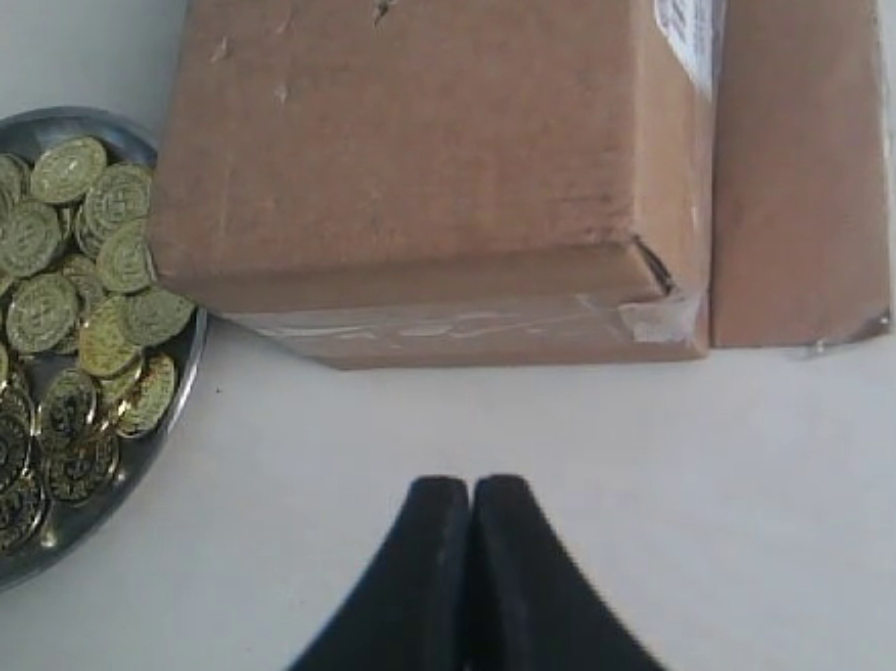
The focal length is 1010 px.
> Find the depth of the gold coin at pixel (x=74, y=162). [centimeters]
42.9 centimeters
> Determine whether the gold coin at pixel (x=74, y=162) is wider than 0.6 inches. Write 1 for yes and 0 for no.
1
